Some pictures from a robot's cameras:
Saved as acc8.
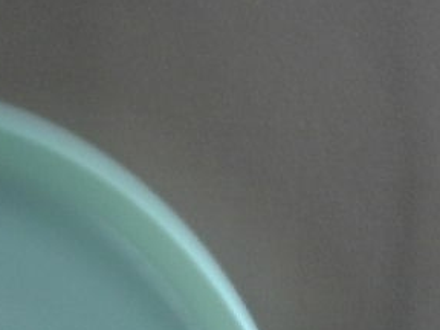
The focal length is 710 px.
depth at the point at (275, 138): 6.7 inches
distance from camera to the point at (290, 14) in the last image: 6.8 inches
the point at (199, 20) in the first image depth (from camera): 6.8 inches
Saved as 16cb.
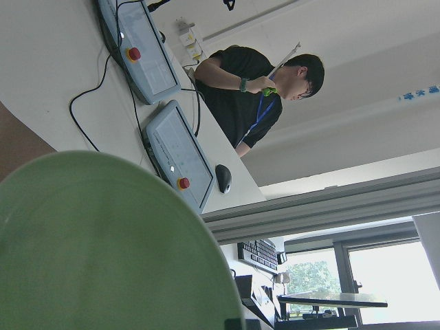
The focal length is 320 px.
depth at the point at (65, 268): 7.7 inches
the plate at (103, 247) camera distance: 7.9 inches
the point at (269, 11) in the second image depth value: 85.1 inches
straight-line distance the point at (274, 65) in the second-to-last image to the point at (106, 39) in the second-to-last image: 1.6 inches
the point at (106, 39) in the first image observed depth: 6.9 inches
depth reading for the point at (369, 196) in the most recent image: 16.4 inches
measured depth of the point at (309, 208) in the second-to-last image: 6.7 inches
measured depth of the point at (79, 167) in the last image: 7.9 inches
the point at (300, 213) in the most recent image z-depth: 17.8 inches
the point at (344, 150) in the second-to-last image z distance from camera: 6.7 inches
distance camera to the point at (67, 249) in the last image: 7.8 inches
